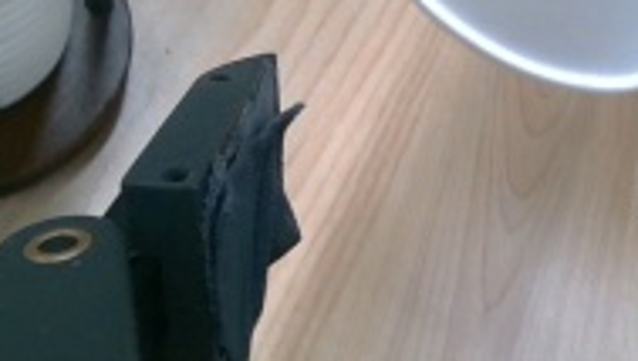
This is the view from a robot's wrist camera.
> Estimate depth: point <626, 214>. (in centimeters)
27.3 cm
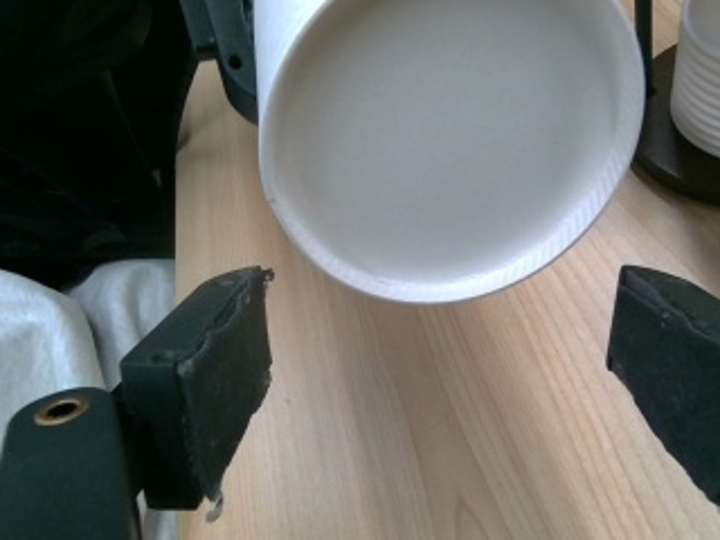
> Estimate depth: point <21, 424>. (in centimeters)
6.4 cm
